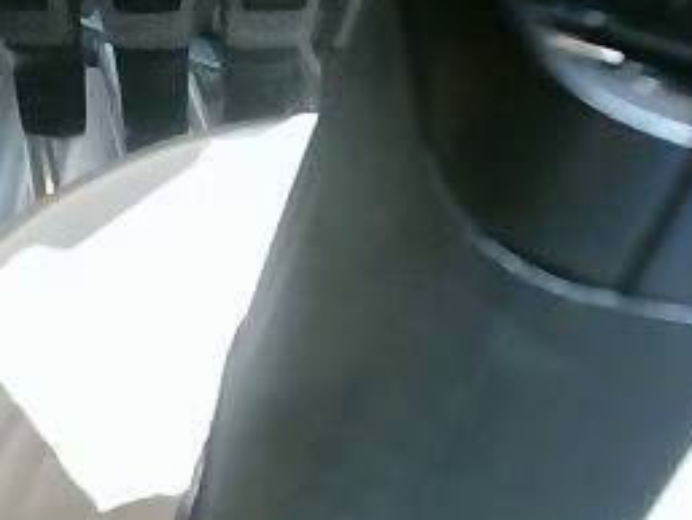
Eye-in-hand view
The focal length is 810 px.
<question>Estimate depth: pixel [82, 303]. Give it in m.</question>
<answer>about 0.160 m</answer>
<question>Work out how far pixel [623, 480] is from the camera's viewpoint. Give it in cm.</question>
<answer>about 6.1 cm</answer>
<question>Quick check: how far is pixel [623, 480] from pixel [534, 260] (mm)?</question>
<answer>about 20 mm</answer>
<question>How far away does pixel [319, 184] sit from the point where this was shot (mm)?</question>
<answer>about 57 mm</answer>
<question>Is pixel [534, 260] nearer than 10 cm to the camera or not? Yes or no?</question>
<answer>yes</answer>
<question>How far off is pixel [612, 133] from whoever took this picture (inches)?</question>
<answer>about 1.9 in</answer>
